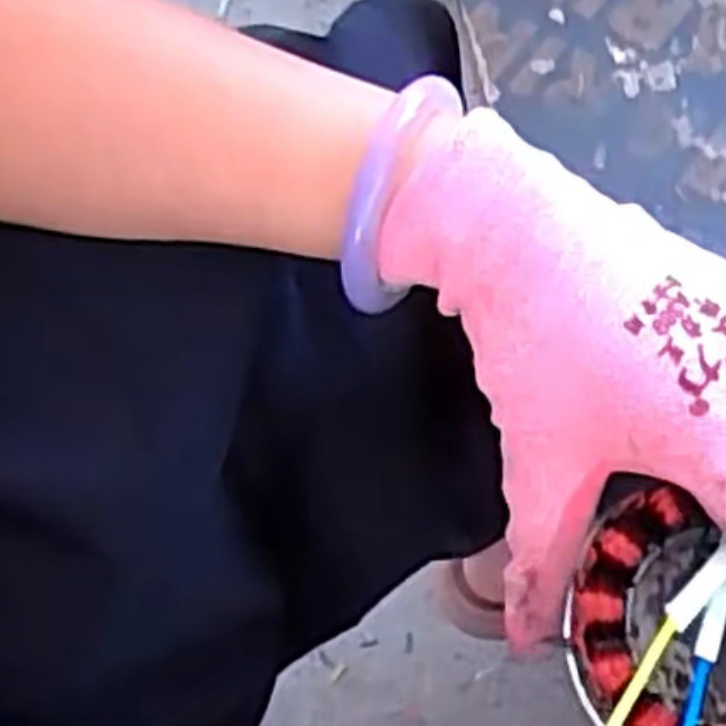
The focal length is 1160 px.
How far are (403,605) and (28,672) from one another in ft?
1.674

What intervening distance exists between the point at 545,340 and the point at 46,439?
18.0cm

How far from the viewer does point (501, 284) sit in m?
0.298

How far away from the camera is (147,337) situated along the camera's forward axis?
39.3cm

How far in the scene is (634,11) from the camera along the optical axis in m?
0.432

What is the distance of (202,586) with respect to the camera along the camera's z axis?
0.455 metres

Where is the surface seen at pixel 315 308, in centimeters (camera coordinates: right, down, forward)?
(-1.5, -1.9, 40.9)

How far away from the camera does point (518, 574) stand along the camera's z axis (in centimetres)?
32.4

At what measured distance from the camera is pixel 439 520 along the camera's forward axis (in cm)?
56.6

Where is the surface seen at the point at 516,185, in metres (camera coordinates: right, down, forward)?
(0.041, -0.047, 0.302)

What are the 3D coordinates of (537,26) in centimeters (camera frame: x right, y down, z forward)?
(6.8, -13.2, 44.0)

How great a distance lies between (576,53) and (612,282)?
17.0 cm

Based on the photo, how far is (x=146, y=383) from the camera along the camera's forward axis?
1.293 feet

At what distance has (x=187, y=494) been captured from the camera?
423mm

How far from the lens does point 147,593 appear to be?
435 mm
